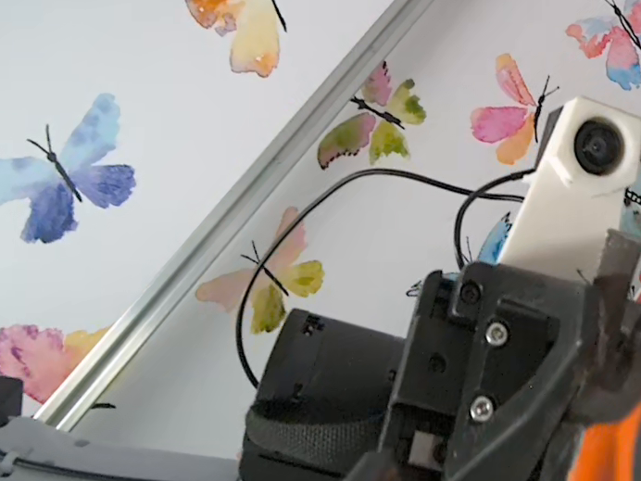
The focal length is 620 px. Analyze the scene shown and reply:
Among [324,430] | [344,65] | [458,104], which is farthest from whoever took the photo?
[458,104]

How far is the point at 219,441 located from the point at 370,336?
0.512 metres

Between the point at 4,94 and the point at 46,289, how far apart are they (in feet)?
0.572

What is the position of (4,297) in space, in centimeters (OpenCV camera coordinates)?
(-26.8, 3.9, 73.2)

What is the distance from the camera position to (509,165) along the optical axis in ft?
2.293

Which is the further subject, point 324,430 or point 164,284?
point 164,284

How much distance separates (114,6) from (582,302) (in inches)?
25.49

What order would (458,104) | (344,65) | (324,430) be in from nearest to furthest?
(324,430)
(344,65)
(458,104)

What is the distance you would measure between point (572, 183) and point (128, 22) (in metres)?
0.587

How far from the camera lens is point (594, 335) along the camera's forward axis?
5.60 inches

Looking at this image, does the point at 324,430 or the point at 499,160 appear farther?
the point at 499,160

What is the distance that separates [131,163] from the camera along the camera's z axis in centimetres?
71.5

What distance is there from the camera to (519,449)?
159 mm

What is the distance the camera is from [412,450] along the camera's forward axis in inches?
8.00

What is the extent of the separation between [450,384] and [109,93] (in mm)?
585

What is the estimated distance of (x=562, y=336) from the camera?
15.4 cm

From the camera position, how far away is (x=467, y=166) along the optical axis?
2.305 ft

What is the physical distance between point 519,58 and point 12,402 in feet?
1.765

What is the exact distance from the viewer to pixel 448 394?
0.658 ft

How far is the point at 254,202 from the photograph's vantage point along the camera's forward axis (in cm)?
66.7

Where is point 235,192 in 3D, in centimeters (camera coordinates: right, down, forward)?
(-7.1, -4.6, 66.2)

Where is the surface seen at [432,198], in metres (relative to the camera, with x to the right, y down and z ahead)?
(0.124, -0.042, 0.710)
